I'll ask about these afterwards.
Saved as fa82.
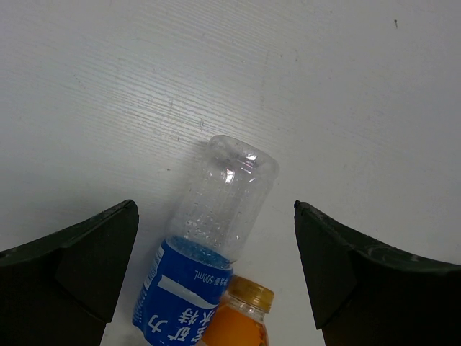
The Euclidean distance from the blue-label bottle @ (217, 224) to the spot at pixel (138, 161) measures 3.6 inches.
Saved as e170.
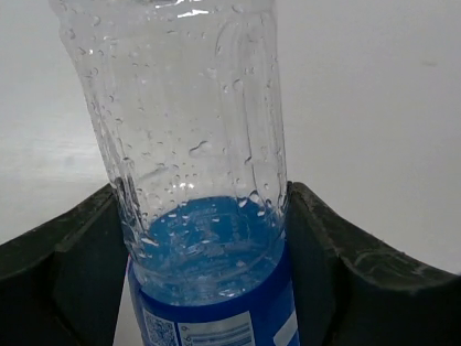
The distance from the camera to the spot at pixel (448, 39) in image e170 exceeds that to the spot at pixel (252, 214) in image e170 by 15.4 inches.
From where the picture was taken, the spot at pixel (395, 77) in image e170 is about 19.1 inches away.
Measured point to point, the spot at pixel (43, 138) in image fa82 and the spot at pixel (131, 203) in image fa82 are 5.2 inches apart.
